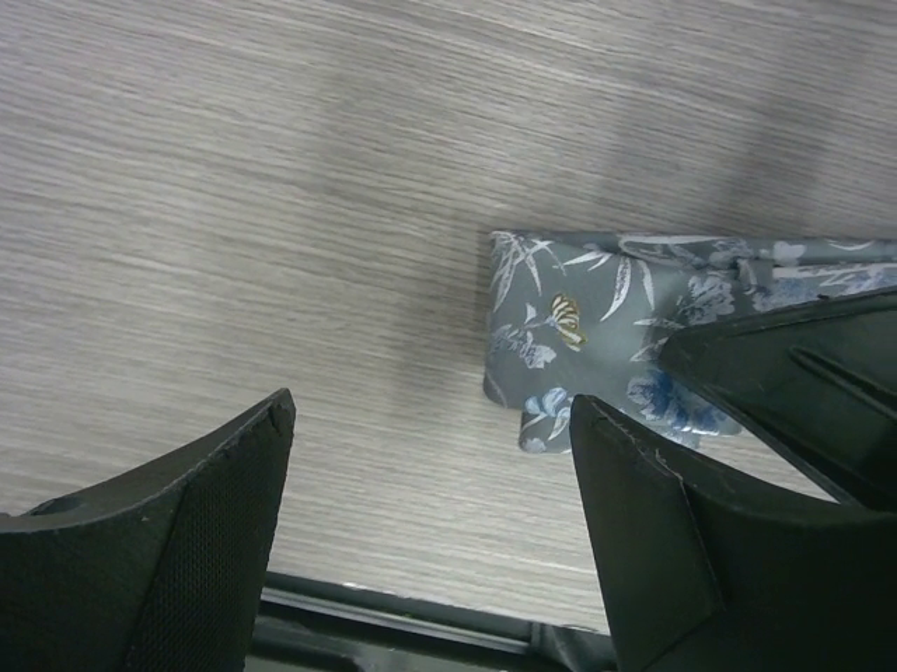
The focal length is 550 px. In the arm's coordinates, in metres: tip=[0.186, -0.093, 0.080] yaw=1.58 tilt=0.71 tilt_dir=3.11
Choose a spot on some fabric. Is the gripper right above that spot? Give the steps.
Fabric: pixel (586, 304)
Spot straight below the gripper: (432, 356)
Gap right in the picture ≈ 0.047 m
Gap up in the picture ≈ 0.026 m
Picture right, in the arm's axes = (cos(yaw), sin(yaw)) = (cos(1.58), sin(1.58)) = (-0.009, 1.000)
Picture up, in the arm's axes = (-sin(yaw), cos(yaw)) = (-1.000, -0.009)
Move = gap right · picture right + gap up · picture up = 0.047 · (-0.009, 1.000) + 0.026 · (-1.000, -0.009) = (-0.026, 0.047) m
Target = tip + move = (0.186, -0.093) + (-0.026, 0.047) = (0.160, -0.046) m
Length of the move = √((-0.026)² + 0.047²) = 0.054 m
Lined up (within 0.02 m)? 0.054 ≥ 0.02, so no
